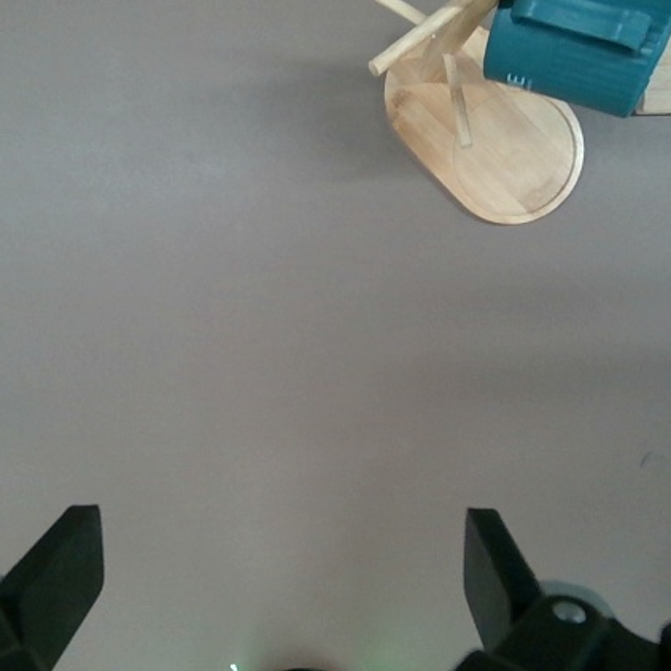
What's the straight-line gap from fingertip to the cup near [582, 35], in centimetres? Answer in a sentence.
Distance is 33.4cm.

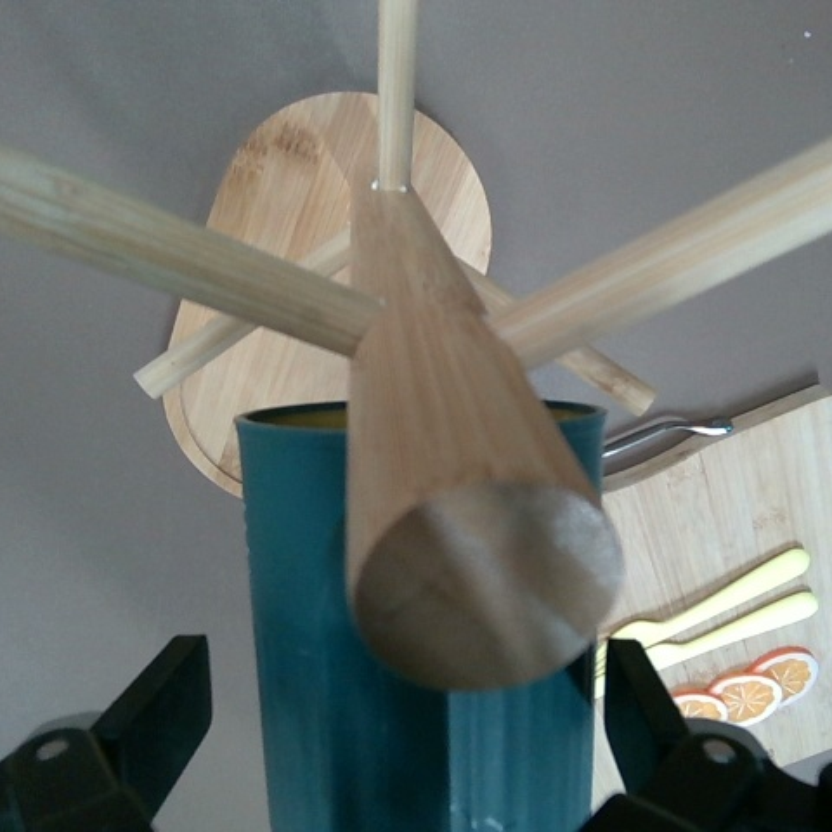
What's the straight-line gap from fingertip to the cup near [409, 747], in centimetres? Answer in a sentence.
Distance is 6.3cm.

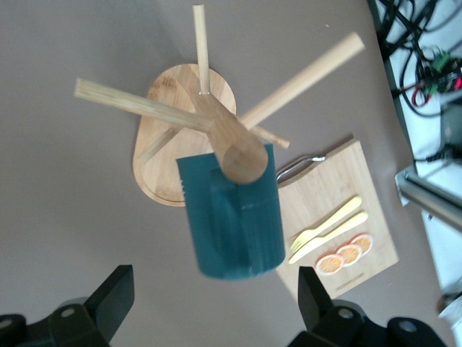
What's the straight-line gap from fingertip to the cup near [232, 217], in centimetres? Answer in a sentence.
Distance is 4.0cm.

